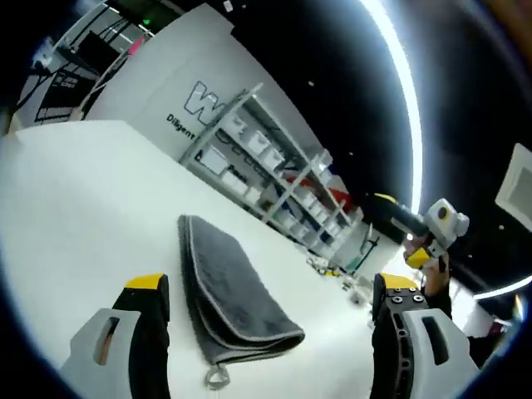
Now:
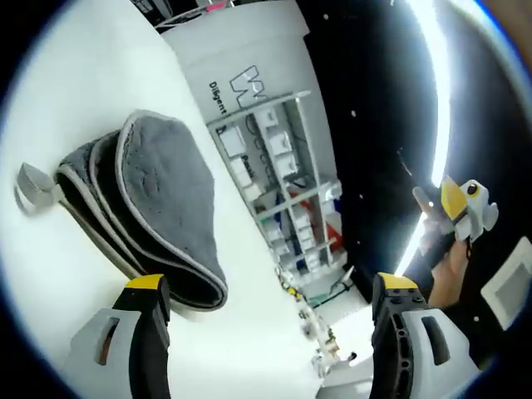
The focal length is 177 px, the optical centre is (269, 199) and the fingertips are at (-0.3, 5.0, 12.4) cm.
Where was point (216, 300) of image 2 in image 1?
[299, 339]
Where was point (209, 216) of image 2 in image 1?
[260, 284]
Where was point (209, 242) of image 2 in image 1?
[276, 308]
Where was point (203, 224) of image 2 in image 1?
[264, 296]
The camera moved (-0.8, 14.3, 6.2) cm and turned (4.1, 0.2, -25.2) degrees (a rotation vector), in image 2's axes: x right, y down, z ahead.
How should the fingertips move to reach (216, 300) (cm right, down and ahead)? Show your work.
Same point in image 1: (299, 339)
Lens distortion: too large to triangulate
Depth ≈ 13.2 cm
Right of the camera ≈ -4.6 cm
Down from the camera ≈ 8.9 cm
Offset = (right, down, depth) - fingertips = (-4.6, 8.9, 13.2) - (-0.3, 5.0, 12.4) = (-4.3, 3.9, 0.8) cm
Is that point where the fingertips would close? no
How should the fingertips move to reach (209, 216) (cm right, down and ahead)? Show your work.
Same point in image 1: (260, 284)
Lens distortion: too large to triangulate
Depth ≈ 25.3 cm
Right of the camera ≈ -9.0 cm
Down from the camera ≈ 2.6 cm
Offset = (right, down, depth) - fingertips = (-9.0, 2.6, 25.3) - (-0.3, 5.0, 12.4) = (-8.7, -2.4, 12.9) cm
Is that point where the fingertips would close? no
